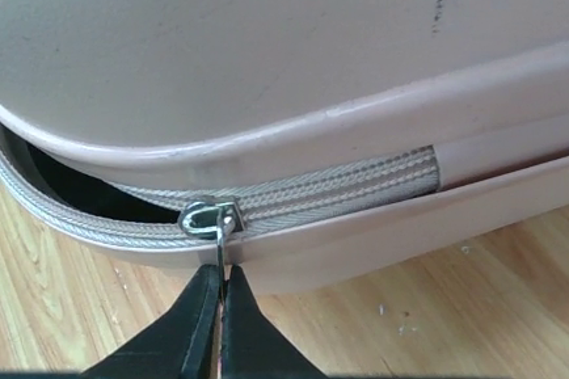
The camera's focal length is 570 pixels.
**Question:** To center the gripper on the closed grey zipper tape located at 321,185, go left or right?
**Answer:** Measured against the claw, the closed grey zipper tape located at 321,185 lies right.

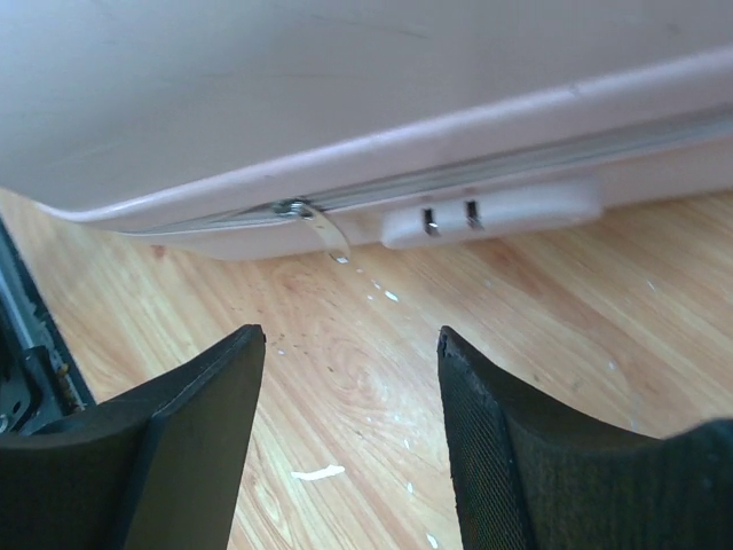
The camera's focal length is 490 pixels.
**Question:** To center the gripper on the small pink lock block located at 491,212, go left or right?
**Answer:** Measured against the claw, the small pink lock block located at 491,212 lies right.

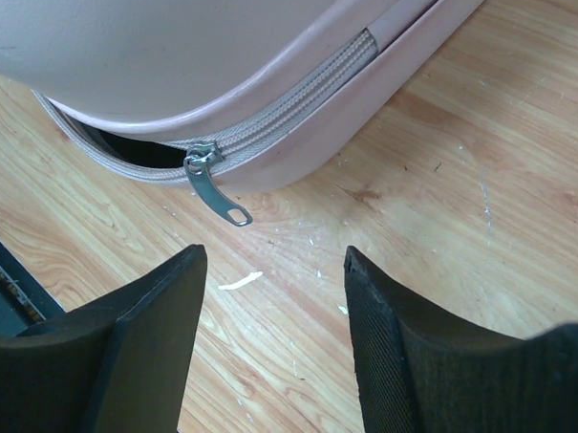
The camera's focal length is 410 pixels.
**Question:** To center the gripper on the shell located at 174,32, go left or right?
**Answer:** Measured against the claw, the shell located at 174,32 lies left.

